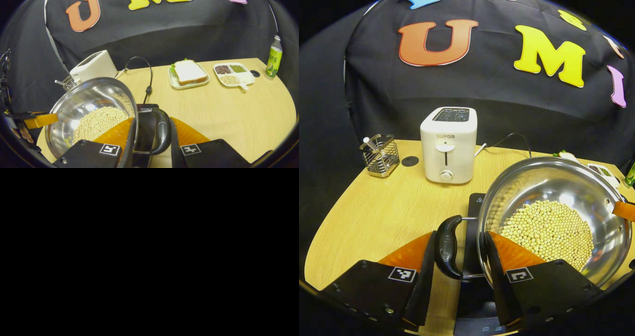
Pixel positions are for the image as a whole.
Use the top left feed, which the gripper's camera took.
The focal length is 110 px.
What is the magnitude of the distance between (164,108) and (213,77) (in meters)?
0.244

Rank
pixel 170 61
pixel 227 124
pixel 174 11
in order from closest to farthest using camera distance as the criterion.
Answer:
pixel 227 124 → pixel 174 11 → pixel 170 61

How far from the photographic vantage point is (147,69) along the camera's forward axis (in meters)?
0.552

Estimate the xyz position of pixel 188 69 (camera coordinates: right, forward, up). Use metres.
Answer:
(0.155, 0.397, 0.064)

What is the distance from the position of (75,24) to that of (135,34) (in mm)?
463

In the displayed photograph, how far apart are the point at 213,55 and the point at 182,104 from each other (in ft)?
1.516

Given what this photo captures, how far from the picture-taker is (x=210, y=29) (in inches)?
17.45

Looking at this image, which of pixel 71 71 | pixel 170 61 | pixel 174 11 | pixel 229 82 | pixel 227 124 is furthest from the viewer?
pixel 170 61

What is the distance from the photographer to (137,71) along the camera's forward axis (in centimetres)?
55.3

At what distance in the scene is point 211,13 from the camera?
379 millimetres

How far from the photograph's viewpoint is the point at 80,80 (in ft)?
1.203

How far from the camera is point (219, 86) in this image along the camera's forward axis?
32.2cm

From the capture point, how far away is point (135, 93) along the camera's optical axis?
1.339 ft

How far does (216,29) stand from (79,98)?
0.722 metres

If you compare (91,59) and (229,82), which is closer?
(229,82)

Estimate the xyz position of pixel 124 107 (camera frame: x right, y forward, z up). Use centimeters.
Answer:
(-5.2, 21.8, -5.8)

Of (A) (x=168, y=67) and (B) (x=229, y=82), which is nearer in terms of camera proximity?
(B) (x=229, y=82)

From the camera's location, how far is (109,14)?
45.2 cm

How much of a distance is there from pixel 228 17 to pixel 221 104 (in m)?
0.557

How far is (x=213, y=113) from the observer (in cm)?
24.9

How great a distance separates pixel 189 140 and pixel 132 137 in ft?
0.185

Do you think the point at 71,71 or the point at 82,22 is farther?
the point at 82,22

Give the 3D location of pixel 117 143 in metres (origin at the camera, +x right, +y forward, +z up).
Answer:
(-0.030, 0.080, -0.063)
